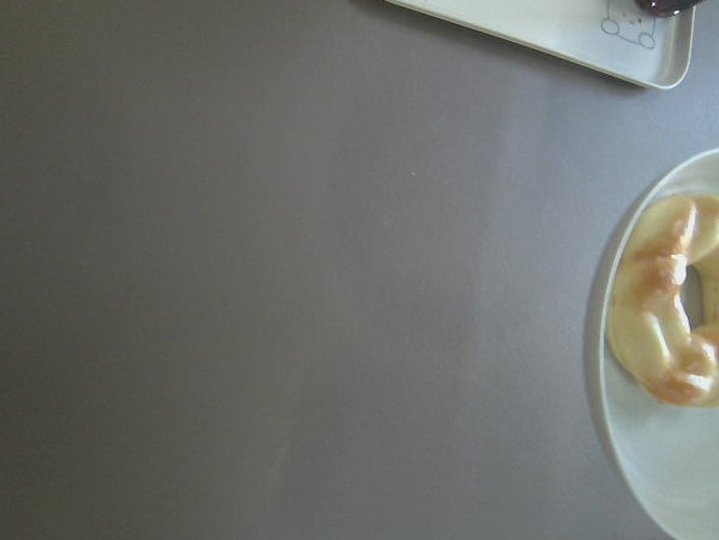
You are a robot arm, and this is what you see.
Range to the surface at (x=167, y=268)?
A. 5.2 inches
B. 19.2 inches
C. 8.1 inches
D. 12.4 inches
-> D
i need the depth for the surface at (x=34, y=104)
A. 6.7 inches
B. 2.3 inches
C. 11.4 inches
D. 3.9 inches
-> C
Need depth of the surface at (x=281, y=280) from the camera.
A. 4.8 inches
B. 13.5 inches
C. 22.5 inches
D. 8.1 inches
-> B
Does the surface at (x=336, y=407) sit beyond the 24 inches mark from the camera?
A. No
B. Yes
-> A
